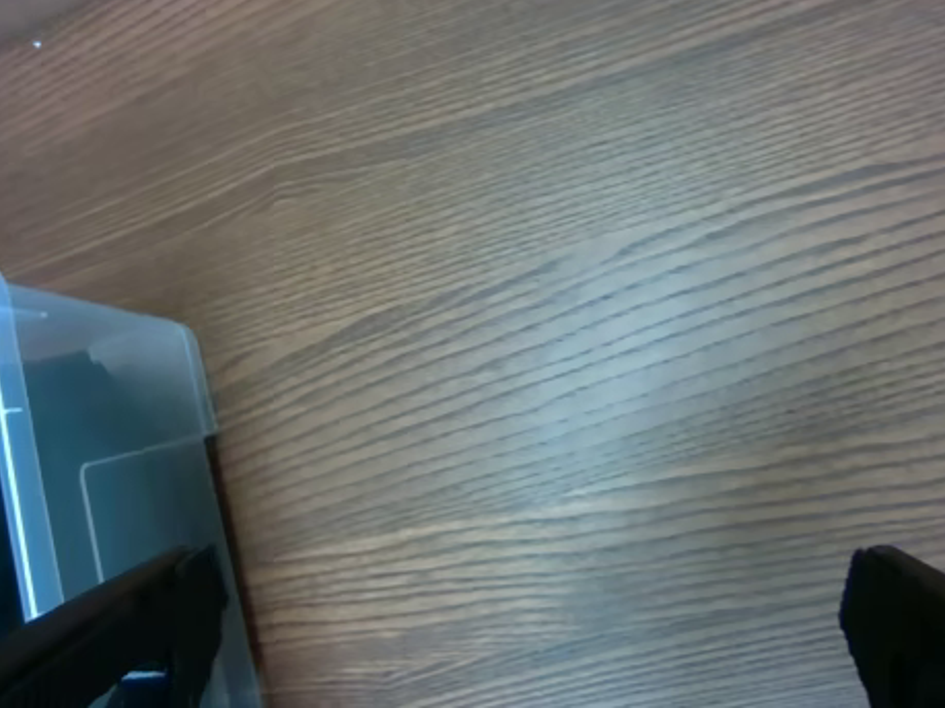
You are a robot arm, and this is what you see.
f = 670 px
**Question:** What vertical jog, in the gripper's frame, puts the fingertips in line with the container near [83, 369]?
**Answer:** 7 cm down.

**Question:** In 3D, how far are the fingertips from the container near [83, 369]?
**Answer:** 30 cm.

